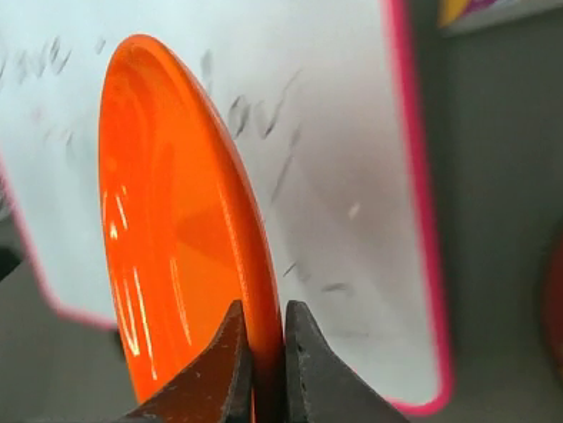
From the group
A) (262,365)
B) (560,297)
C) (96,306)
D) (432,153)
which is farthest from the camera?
(96,306)

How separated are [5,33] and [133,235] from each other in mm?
278

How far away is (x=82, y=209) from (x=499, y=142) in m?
0.306

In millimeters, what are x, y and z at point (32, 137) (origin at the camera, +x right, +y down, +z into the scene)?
(-199, -58, 450)

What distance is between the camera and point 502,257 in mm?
316

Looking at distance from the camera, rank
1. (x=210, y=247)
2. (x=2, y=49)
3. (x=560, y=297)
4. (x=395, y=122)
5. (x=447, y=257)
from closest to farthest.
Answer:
(x=210, y=247) → (x=395, y=122) → (x=560, y=297) → (x=447, y=257) → (x=2, y=49)

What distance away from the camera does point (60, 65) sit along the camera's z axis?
388 mm

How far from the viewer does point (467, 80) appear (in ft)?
1.197

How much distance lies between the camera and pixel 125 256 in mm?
239

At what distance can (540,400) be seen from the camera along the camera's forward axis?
0.280 m

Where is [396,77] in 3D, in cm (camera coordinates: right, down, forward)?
(4.8, -5.5, 23.5)

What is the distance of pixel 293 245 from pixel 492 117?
151mm

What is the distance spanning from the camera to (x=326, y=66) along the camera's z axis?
10.02 inches

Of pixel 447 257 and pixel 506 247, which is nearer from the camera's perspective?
pixel 506 247

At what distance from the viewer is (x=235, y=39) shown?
0.928ft

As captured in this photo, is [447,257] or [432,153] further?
[432,153]

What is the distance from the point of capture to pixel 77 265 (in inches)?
18.63

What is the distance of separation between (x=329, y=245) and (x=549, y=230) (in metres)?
0.123

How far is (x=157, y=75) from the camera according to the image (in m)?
0.176

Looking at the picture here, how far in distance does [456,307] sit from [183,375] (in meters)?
0.261

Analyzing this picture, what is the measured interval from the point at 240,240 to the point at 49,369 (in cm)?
53.4

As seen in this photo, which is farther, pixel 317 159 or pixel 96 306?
pixel 96 306

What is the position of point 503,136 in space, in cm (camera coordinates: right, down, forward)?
(13.4, -4.5, 33.8)
